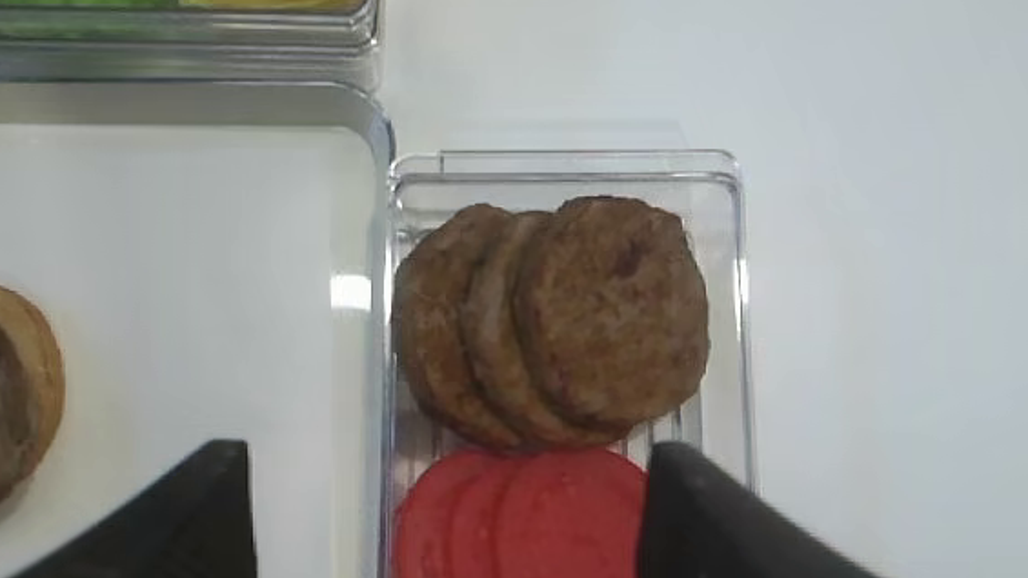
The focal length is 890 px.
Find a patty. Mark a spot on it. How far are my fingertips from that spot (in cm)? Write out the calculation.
Where the fingertips would meet: at (447, 507), depth ~ 12.2 cm
Patty: at (610, 293), depth ~ 32.8 cm
Ahead = object depth - fingertip depth = 32.8 - 12.2 = 20.6 cm
Right of the fingertips ~ 5.9 cm
Down from the fingertips ~ -3.7 cm
Straight-line distance = sqrt(ahead**2 + right**2 + down**2) = sqrt(20.6**2 + 5.9**2 + (-3.7)**2) = 21.7 cm
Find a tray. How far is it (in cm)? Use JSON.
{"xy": [188, 226], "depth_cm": 38.6}
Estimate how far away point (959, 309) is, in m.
0.374
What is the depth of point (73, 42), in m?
0.349
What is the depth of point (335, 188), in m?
0.387
